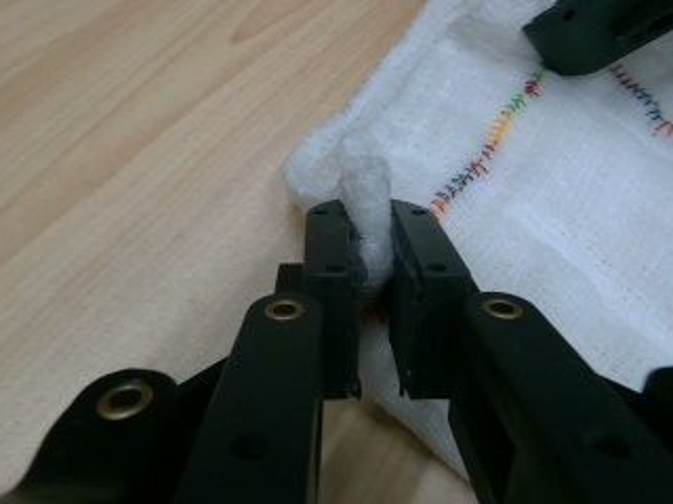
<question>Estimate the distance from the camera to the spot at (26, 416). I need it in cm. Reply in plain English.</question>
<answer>9.8 centimetres from the camera.</answer>
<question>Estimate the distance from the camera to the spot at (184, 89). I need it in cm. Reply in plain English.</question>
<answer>13.5 centimetres from the camera.</answer>
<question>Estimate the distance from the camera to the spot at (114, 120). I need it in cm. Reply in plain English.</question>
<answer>13.0 centimetres from the camera.</answer>
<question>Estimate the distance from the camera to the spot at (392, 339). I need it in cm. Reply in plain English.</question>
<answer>9.4 centimetres from the camera.</answer>
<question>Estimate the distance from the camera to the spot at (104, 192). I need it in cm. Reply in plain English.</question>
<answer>12.1 centimetres from the camera.</answer>
